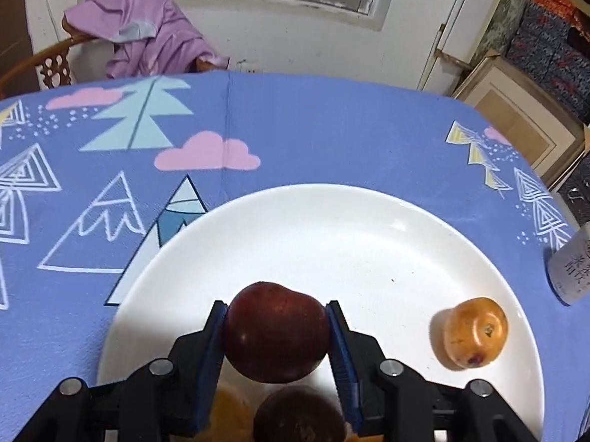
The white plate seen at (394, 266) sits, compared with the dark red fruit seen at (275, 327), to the right in the photo.
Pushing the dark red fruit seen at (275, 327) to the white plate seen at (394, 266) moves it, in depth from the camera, farther
